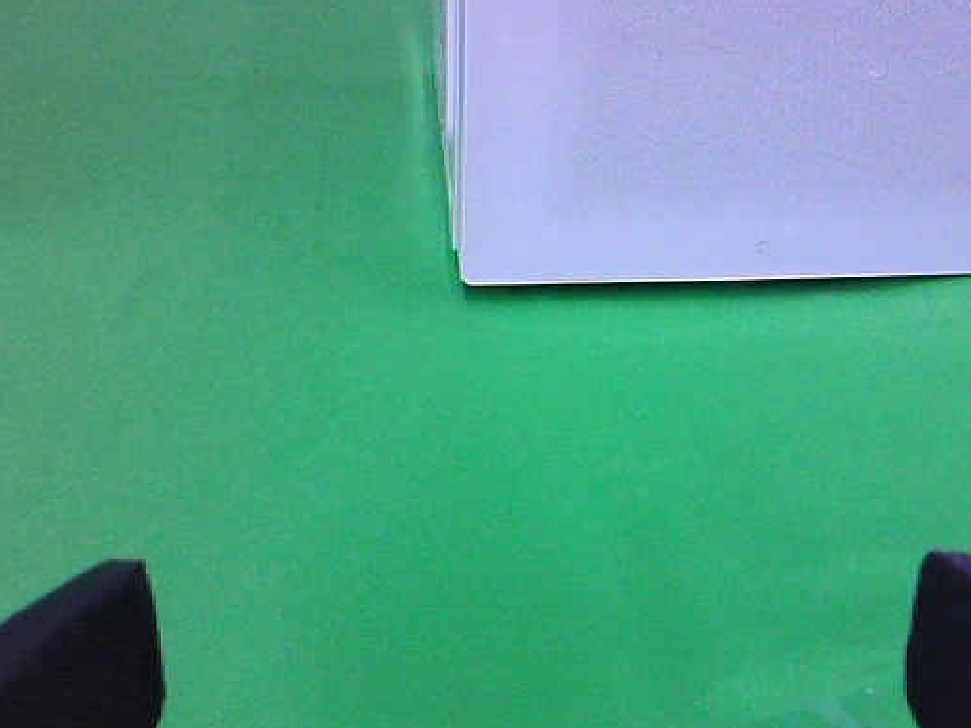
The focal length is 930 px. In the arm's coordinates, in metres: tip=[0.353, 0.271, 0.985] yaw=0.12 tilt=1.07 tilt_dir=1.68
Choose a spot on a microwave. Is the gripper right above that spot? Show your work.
Microwave: at (653, 124)
Going straight down, the gripper lands: below the picture
Error right in the picture ≈ 0.065 m
Error up in the picture ≈ 0.351 m
Picture right, in the arm's axes = (cos(yaw), sin(yaw)) = (cos(0.12), sin(0.12)) = (0.993, 0.120)
Picture up, in the arm's axes = (-sin(yaw), cos(yaw)) = (-0.120, 0.993)
Move = error right * picture right + error up * picture up = 0.065 * (0.993, 0.120) + 0.351 * (-0.120, 0.993) = (0.022, 0.356) m
Goal = tip + move = (0.353, 0.271) + (0.022, 0.356) = (0.375, 0.627) m
Distance to move = sqrt(0.022^2 + 0.356^2) = 0.357 m
Lined up (within 0.02 m)? 0.357 >= 0.02, so no
